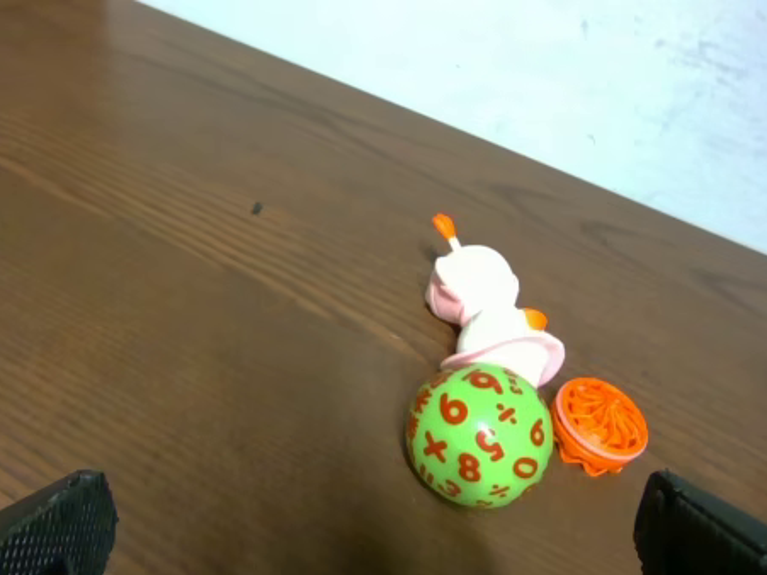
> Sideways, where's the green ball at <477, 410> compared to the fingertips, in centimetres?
right: 4.6 centimetres
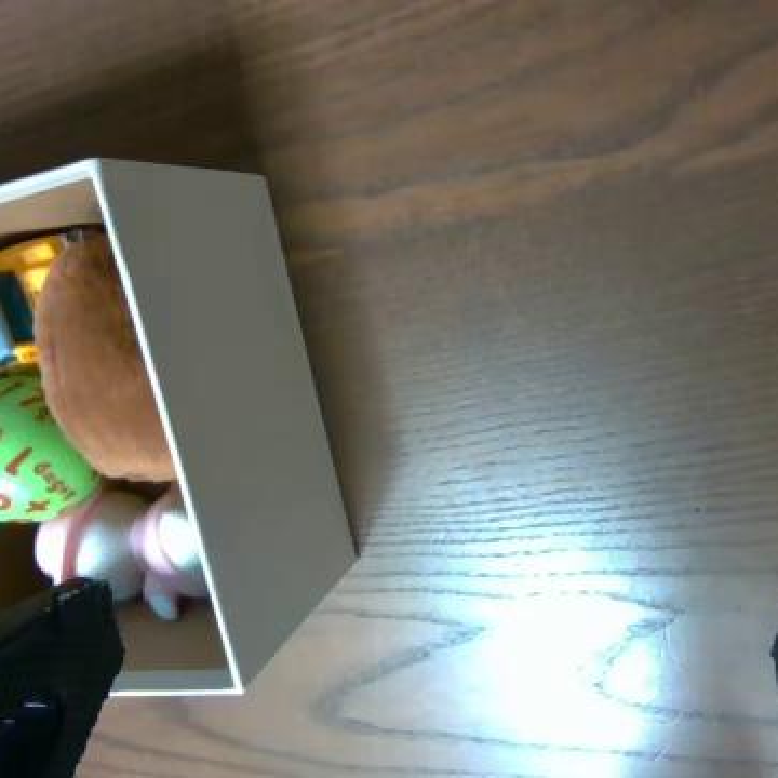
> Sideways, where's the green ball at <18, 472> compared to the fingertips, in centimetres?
left: 18.0 centimetres
